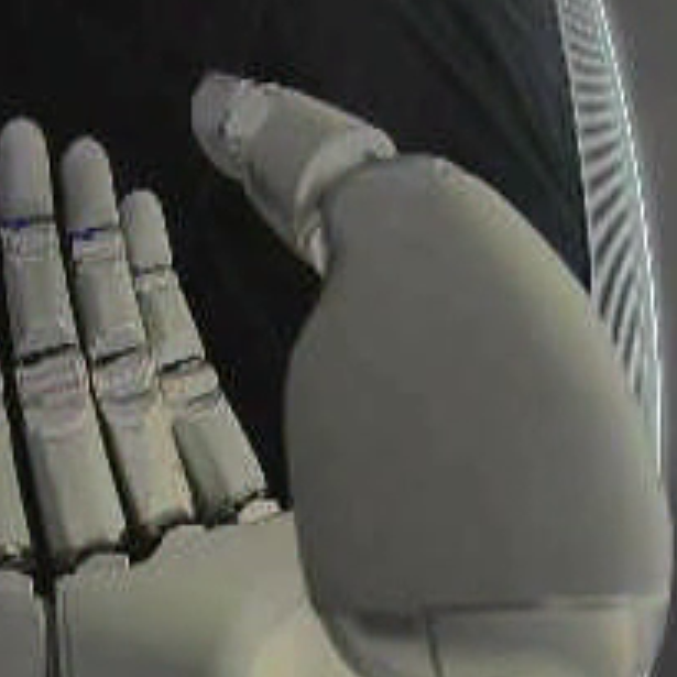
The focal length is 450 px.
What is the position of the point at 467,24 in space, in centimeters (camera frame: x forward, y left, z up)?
(112.0, -38.8, 70.3)

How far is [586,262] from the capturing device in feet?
4.362

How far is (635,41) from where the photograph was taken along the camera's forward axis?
56.42 inches

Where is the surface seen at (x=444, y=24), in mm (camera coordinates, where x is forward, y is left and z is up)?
(1043, -297, 652)

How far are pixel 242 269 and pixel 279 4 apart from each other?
0.427 meters

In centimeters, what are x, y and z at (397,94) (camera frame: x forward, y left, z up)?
(89.0, -13.5, 41.4)

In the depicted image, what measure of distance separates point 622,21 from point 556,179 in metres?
0.848

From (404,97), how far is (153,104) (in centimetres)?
55.8

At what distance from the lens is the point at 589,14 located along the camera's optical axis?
62.37 inches

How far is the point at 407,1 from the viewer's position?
961 mm

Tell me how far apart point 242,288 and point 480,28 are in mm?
1045

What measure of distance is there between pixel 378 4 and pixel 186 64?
1.697 feet

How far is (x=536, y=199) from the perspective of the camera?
1.203 m

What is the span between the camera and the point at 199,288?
58.0 centimetres

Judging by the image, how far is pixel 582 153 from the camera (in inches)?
55.04

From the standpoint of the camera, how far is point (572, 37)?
157.7 centimetres

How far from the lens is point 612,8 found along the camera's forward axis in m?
1.538
